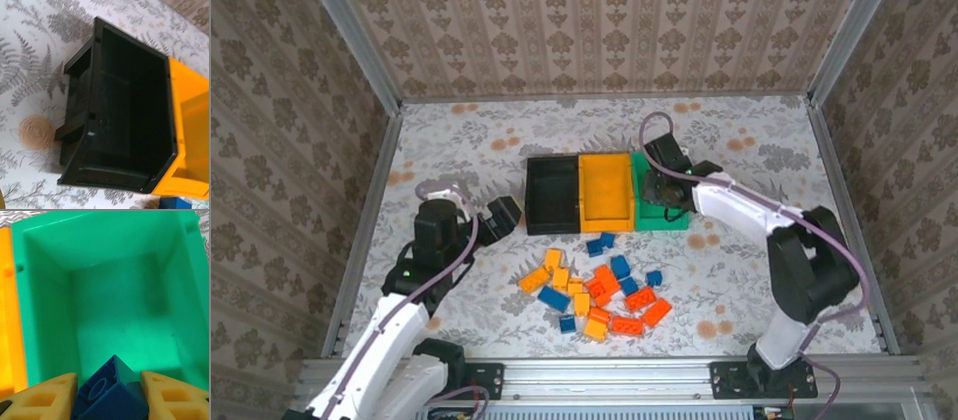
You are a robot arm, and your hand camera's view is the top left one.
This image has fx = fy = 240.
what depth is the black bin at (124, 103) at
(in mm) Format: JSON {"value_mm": 352}
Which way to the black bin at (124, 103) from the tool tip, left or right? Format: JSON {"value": "right"}
